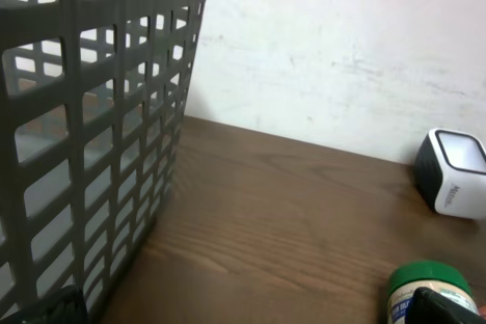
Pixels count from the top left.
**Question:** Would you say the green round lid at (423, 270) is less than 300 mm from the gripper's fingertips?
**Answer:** Yes

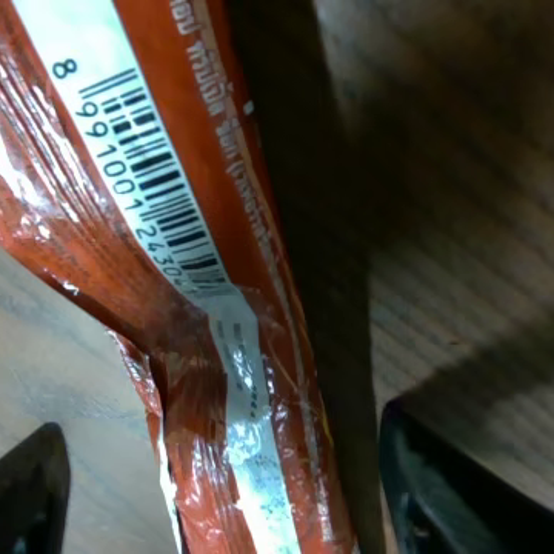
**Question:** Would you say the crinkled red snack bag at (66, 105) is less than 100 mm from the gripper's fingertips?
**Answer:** Yes

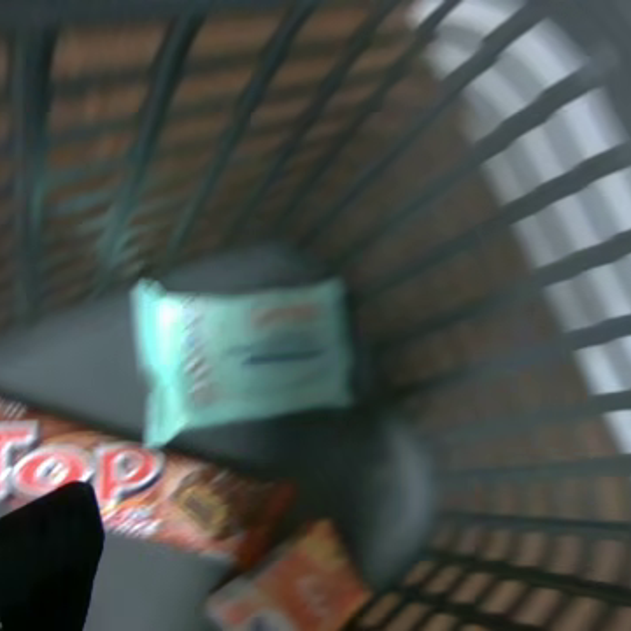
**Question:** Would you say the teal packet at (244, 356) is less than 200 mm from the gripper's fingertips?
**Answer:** No

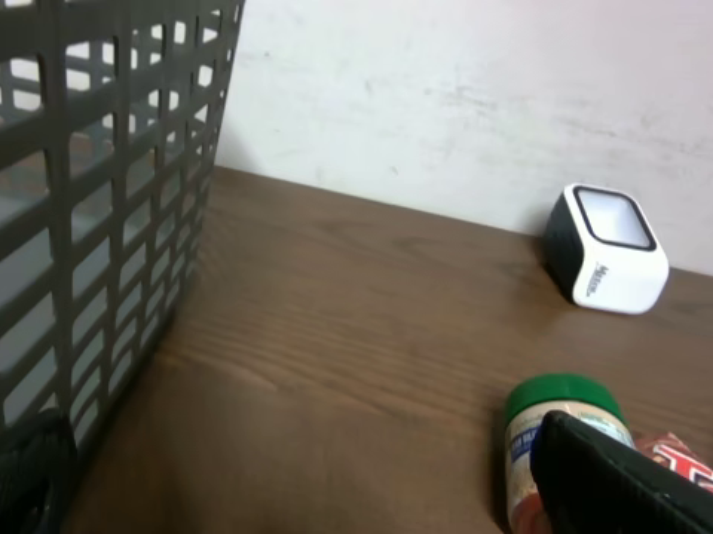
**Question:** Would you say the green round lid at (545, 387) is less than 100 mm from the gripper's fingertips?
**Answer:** No

